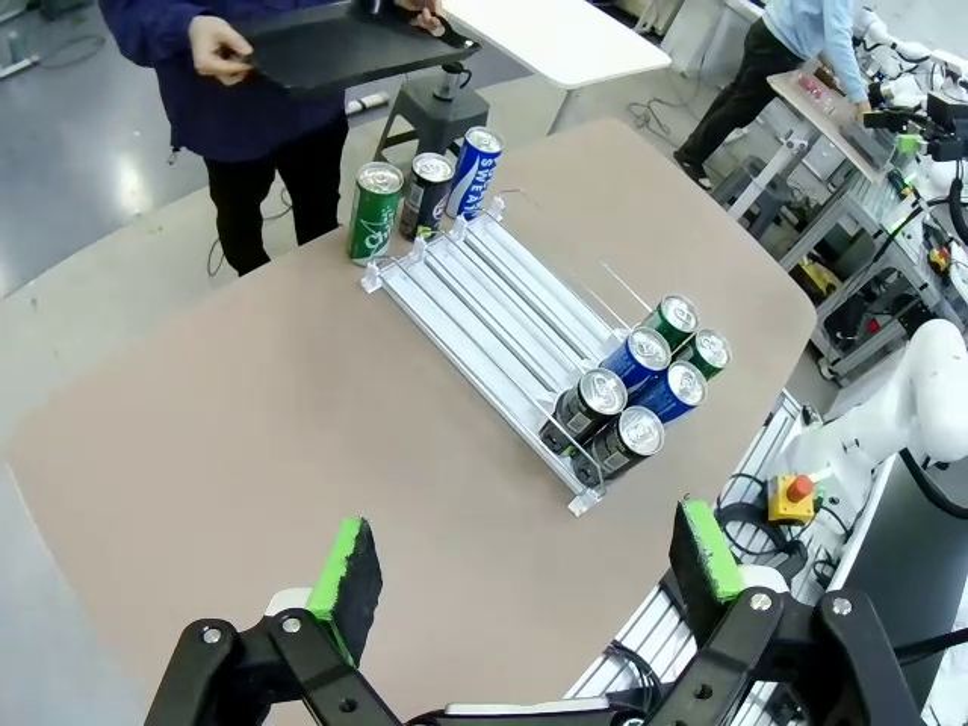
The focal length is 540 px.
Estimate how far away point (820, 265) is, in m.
2.256
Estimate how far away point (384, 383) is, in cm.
60.8
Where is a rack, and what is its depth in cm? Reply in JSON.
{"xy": [508, 324], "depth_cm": 69.2}
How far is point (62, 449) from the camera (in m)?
0.451
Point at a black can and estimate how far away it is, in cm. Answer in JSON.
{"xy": [599, 394], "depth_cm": 53.1}
